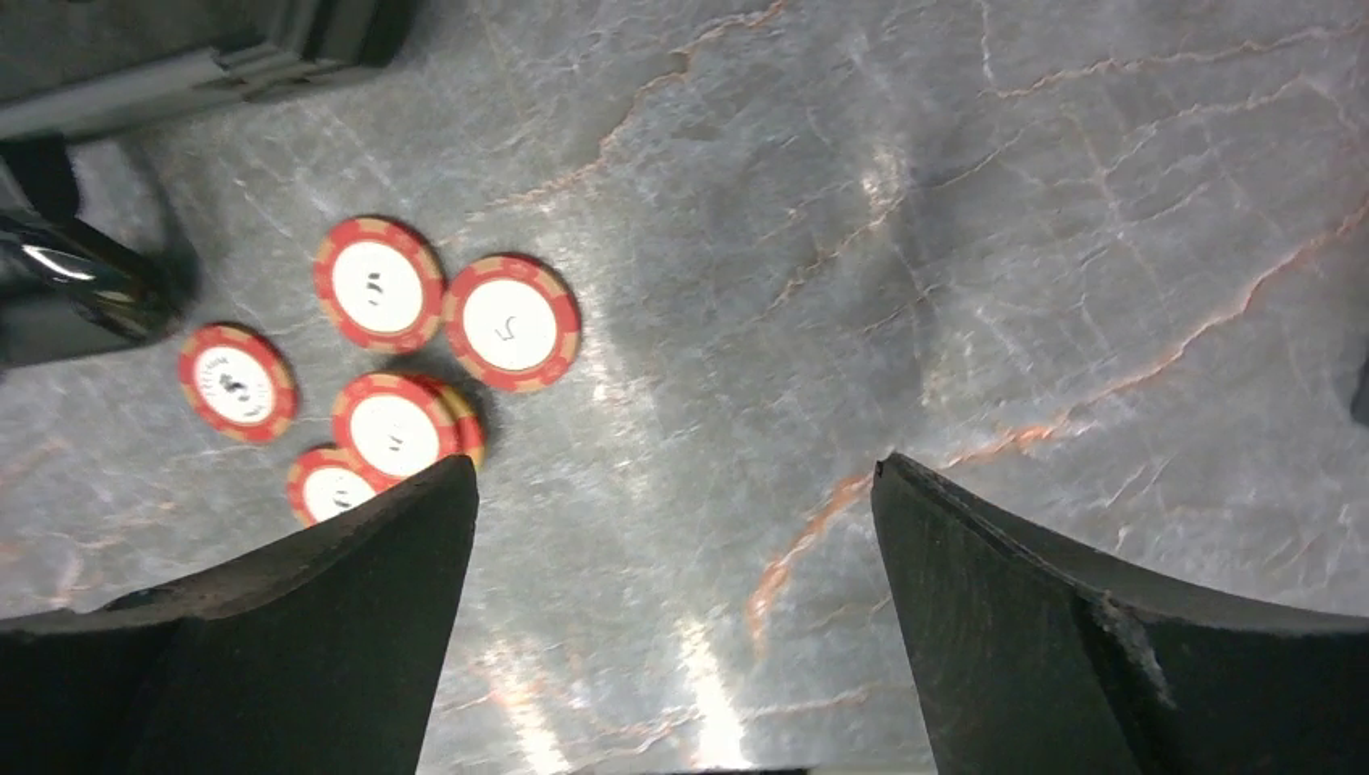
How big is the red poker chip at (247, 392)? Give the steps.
Physical size ~ 4.0 cm
Edges: (190, 335), (285, 430)
Apparent size = sqrt((285 - 190)**2 + (430 - 335)**2) = 134 px
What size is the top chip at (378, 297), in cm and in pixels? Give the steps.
Physical size ~ 3.8 cm
Edges: (378, 220), (378, 349)
Apparent size = 349 - 220 = 129 px
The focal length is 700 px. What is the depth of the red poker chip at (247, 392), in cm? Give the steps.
Distance = focal length * physical size / apparent size = 700 * 4.0 / 134 = 20.9 cm
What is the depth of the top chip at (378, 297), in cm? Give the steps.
Distance = focal length * physical size / apparent size = 700 * 3.8 / 129 = 20.6 cm
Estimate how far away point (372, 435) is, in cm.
20.5
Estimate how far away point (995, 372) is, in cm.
18.1
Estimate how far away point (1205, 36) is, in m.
0.146
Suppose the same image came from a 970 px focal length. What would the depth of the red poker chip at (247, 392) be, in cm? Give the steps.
Distance = focal length * physical size / apparent size = 970 * 4.0 / 134 = 29.0 cm
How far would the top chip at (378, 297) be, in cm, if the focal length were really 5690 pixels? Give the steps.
Distance = focal length * physical size / apparent size = 5690 * 3.8 / 129 = 167.6 cm
